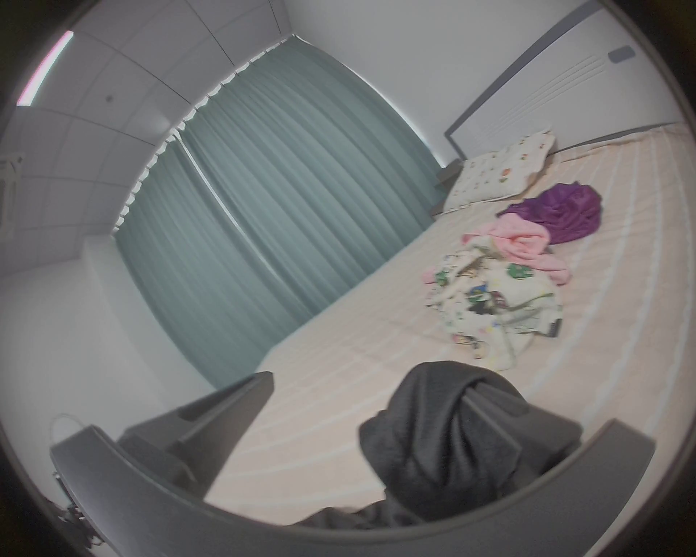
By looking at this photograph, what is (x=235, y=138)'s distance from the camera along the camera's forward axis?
1307mm

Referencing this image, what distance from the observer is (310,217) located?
1469 millimetres

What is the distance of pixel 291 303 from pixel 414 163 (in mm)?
1621

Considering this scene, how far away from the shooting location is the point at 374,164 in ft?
4.567

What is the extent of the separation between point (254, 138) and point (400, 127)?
1.278m

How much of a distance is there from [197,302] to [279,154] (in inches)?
64.53

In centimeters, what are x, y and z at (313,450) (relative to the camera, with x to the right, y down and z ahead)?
(-6.5, 32.2, 27.4)

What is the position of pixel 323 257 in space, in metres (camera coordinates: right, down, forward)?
(-0.200, -0.176, 1.534)

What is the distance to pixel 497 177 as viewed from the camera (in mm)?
611

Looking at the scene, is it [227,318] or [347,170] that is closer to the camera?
[347,170]

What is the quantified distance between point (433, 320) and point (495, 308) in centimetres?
17.3

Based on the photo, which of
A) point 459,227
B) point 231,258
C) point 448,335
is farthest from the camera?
point 231,258

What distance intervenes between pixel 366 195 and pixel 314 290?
0.901 meters

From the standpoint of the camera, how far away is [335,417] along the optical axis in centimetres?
32.5

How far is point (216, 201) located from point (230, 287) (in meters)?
0.797

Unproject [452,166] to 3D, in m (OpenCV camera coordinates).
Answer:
(0.801, -0.861, 1.190)

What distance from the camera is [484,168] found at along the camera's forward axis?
2.587 ft

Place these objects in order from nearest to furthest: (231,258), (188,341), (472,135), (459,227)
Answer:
(459,227), (472,135), (231,258), (188,341)

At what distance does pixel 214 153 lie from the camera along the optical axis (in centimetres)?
132.4

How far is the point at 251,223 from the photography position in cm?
146.9

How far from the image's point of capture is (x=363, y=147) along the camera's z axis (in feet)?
4.463

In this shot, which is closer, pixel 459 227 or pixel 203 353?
pixel 459 227

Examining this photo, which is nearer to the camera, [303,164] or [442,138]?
[442,138]
